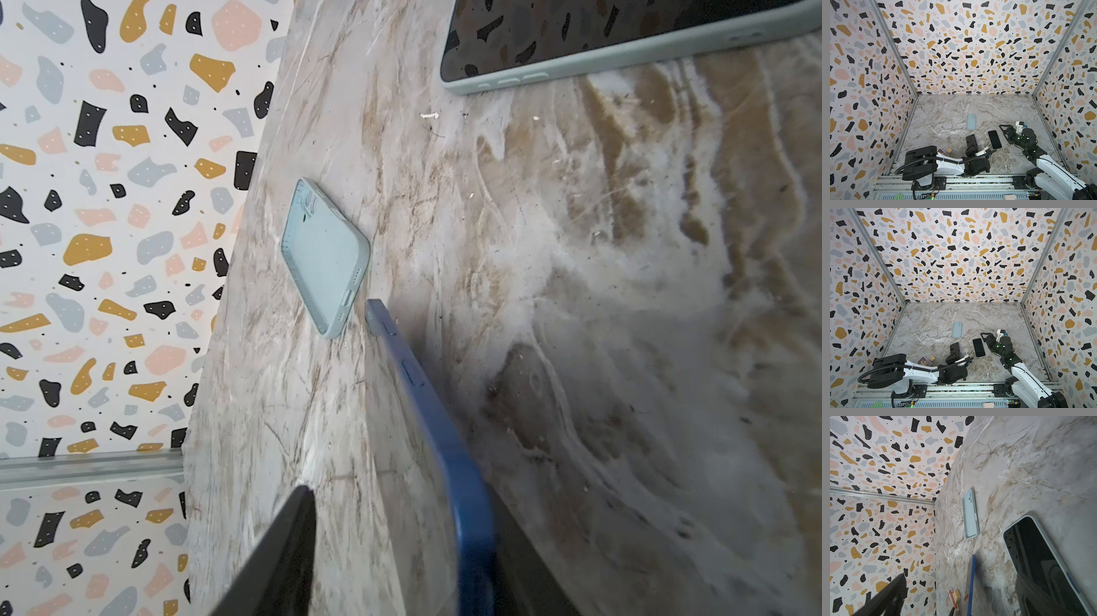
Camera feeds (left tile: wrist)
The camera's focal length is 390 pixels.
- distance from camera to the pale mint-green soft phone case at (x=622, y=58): 126mm
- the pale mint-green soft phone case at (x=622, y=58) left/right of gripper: right
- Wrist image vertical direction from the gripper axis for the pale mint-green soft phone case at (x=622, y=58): up
